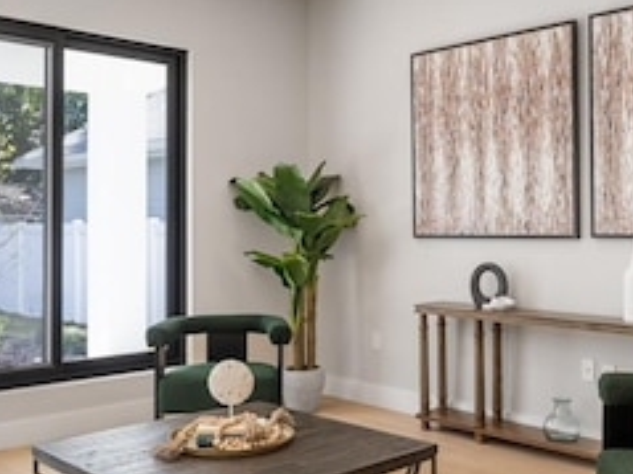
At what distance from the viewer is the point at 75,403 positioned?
4912 mm

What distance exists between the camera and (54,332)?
4863 millimetres

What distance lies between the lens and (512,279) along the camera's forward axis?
15.7ft

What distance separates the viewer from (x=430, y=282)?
17.2 ft

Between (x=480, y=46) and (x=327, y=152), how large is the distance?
1.51m

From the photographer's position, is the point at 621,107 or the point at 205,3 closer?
the point at 621,107

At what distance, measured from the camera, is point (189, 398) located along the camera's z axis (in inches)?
159

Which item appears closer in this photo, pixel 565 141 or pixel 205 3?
pixel 565 141

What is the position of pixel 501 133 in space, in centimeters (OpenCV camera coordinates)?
(106, -60, 475)

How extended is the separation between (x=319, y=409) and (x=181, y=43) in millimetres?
2512

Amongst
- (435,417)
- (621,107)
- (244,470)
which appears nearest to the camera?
(244,470)

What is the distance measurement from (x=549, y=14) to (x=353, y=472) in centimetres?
296

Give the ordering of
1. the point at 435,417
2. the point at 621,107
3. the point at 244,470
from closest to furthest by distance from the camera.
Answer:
the point at 244,470 → the point at 621,107 → the point at 435,417

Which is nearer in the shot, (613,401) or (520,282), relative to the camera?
(613,401)

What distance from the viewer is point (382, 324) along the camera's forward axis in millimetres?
5568

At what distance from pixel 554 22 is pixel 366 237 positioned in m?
1.92

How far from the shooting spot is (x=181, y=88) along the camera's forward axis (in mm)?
5431

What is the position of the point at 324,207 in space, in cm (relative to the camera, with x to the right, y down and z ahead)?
(6, -21, 557)

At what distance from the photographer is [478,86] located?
4864 millimetres

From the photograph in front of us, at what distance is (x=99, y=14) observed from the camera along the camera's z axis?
16.1 ft

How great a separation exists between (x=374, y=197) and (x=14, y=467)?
271 centimetres

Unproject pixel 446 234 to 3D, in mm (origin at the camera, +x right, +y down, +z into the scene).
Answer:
(791, -28, 5090)

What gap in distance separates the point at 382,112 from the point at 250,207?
1.08 metres
